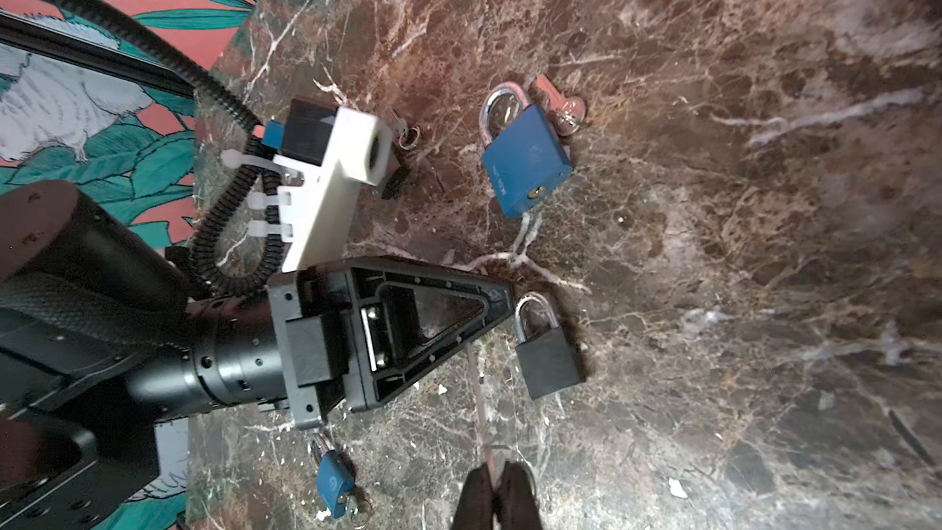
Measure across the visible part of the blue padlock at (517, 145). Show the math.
Real size: about 4.3 cm
Endpoints: (484, 164), (551, 127)
Apparent size = sqrt((551 - 484)^2 + (164 - 127)^2) = 77 px
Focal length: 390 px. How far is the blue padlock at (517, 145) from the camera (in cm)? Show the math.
Distance = focal length * real size / apparent size = 390 * 4.3 / 77 = 21.8 cm
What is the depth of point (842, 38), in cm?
14.0
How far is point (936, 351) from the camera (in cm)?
12.2
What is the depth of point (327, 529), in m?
0.355
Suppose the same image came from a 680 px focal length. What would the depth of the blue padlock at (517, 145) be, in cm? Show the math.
Distance = focal length * real size / apparent size = 680 * 4.3 / 77 = 38.0 cm
